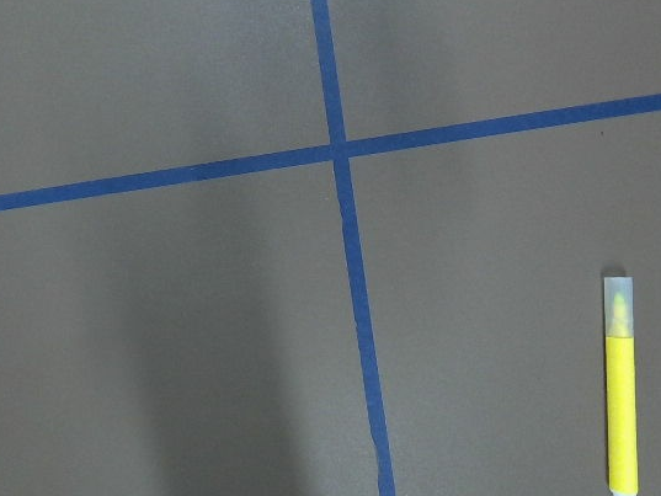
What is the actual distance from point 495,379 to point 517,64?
7.73 inches

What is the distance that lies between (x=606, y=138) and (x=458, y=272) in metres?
0.122

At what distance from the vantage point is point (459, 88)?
14.02 inches

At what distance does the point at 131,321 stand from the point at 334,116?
0.607 ft

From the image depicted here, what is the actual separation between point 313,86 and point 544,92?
143 millimetres

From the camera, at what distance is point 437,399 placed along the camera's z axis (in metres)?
0.358

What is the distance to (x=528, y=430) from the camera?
1.168 feet

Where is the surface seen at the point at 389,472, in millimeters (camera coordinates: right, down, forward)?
(38, 142, 359)

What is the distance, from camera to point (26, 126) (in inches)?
14.30

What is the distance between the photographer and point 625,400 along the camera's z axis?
0.345 meters

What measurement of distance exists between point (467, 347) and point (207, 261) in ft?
0.568

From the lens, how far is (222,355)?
36.2 cm

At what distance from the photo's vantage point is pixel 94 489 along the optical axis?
1.197 ft

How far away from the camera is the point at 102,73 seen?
36.2cm

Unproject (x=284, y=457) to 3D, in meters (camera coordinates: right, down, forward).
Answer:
(-0.029, 0.134, 0.361)

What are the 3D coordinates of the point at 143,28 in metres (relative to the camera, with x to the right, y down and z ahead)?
(-0.119, -0.139, 0.361)

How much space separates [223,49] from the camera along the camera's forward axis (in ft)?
1.181

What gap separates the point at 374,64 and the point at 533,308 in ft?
0.595
